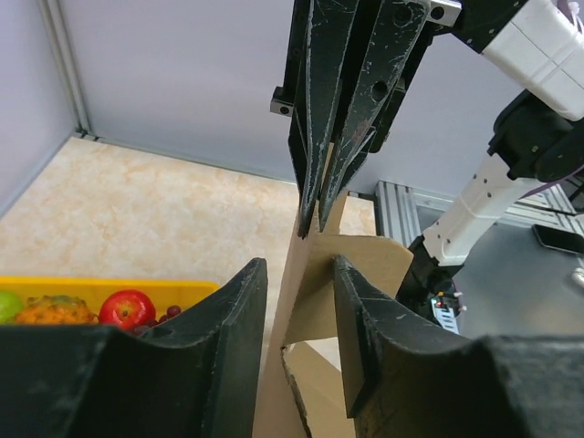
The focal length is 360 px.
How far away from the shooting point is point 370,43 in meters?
0.161

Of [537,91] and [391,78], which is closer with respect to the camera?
[391,78]

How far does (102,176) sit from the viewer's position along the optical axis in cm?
73.3

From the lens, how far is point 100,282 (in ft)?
1.709

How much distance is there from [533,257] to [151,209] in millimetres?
876

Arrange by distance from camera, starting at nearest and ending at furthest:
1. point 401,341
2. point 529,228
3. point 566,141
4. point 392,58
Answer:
point 401,341 → point 392,58 → point 566,141 → point 529,228

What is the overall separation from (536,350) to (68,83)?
36.31 inches

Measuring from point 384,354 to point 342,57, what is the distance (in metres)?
0.144

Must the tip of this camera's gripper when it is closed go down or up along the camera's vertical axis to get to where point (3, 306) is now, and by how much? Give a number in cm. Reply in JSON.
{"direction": "down", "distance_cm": 9.6}

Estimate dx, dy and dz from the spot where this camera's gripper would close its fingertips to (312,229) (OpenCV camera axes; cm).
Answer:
(0.7, -1.4, 2.1)

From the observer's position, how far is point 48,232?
62.6 centimetres

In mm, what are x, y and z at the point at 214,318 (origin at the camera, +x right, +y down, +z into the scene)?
(-19, 23, 84)

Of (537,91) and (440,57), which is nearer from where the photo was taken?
(537,91)

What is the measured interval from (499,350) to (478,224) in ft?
1.752

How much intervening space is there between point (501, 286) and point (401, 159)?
0.358 metres

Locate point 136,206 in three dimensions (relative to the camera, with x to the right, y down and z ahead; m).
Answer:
(-0.317, -0.026, 0.703)

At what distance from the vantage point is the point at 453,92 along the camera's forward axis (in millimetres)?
715

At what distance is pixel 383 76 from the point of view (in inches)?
6.57

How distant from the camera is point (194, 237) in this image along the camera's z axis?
2.248 ft

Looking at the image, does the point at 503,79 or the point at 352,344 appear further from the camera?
the point at 503,79

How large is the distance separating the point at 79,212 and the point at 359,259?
666 millimetres

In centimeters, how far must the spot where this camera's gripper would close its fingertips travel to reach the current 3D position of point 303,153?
9.0

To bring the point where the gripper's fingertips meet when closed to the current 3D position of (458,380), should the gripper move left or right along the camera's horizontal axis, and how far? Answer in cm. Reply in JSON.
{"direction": "right", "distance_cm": 1.7}

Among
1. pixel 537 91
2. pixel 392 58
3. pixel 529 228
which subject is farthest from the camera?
pixel 529 228

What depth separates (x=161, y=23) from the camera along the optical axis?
660 mm

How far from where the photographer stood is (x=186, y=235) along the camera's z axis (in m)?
0.683

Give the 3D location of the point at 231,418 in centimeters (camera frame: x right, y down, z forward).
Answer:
(-1.5, 4.6, 8.1)
